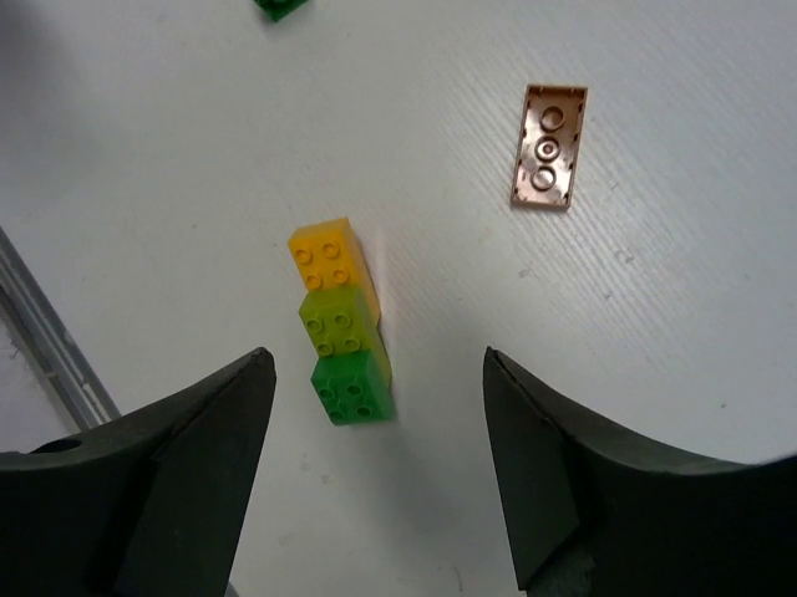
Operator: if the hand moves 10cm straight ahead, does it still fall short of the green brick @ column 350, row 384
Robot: No
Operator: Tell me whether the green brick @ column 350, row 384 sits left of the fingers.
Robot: Yes
